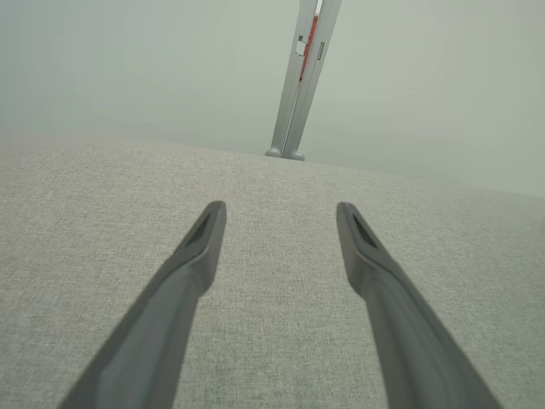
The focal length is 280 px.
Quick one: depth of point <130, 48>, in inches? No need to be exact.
22 in
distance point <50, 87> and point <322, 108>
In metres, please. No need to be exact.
0.62 m
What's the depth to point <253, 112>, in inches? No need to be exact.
26 in
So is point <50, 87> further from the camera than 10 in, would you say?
yes
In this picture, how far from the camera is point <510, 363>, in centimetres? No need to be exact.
20 cm
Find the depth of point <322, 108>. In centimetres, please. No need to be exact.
66 cm
